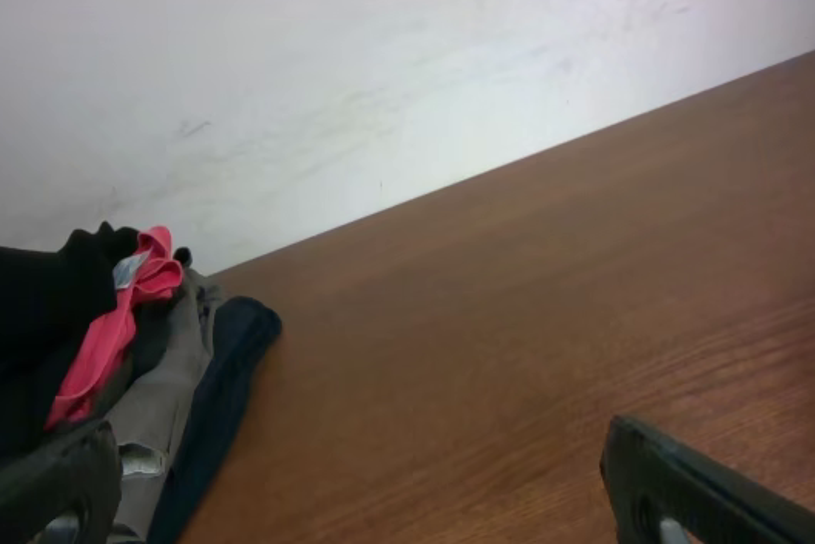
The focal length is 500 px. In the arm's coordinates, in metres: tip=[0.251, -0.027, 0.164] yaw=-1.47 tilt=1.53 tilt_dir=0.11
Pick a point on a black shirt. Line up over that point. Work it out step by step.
Black shirt: at (2, 336)
Going straight down, the gripper lands: below the picture
Gap right in the picture: about -0.222 m
Gap up in the picture: about 0.160 m
Picture right, in the arm's axes = (cos(yaw), sin(yaw)) = (cos(-1.47), sin(-1.47)) = (0.101, -0.995)
Picture up, in the arm's axes = (-sin(yaw), cos(yaw)) = (0.995, 0.101)
Move = gap right * picture right + gap up * picture up = -0.222 * (0.101, -0.995) + 0.160 * (0.995, 0.101) = (0.137, 0.237) m
Goal = tip + move = (0.251, -0.027) + (0.137, 0.237) = (0.388, 0.210) m
Distance to move = sqrt(0.137^2 + 0.237^2) = 0.274 m
Lined up before the move (within 0.02 m)? 0.274 >= 0.02, so no
